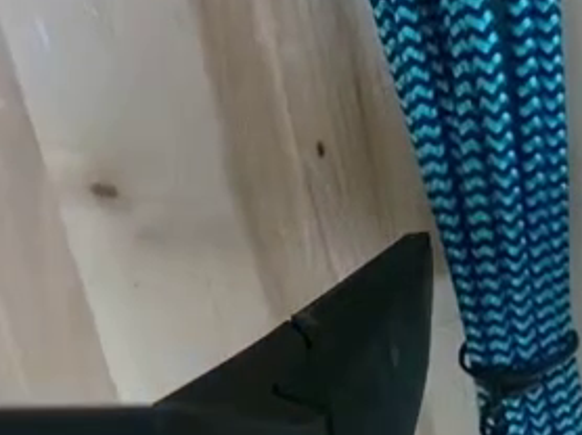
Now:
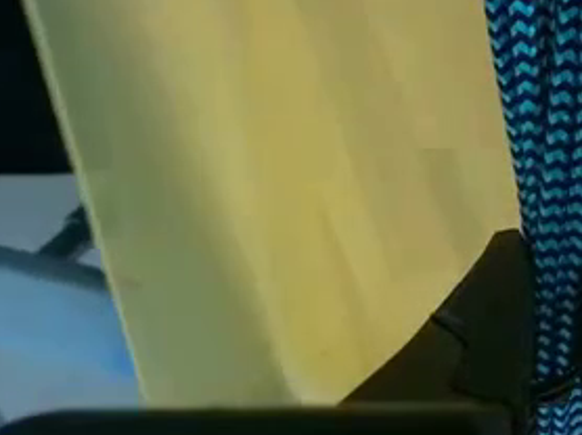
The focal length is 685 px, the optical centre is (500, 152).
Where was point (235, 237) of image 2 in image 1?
out of view
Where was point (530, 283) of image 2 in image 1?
on the gripper
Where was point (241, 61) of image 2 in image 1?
out of view
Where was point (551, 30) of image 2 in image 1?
moved
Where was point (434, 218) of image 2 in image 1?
out of view
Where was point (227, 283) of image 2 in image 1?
out of view
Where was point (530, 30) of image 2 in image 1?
moved
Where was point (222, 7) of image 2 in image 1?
out of view
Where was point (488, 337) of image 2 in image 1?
on the gripper
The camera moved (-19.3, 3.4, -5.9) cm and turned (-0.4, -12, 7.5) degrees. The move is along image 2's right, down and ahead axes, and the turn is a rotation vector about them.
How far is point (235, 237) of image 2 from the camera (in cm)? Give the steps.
Same point in image 1: out of view, so can't triangulate
Estimated depth: about 26.0 cm
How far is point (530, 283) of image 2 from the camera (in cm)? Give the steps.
Same point in image 1: it moves with the camera, so can't triangulate
Estimated depth: about 8.8 cm
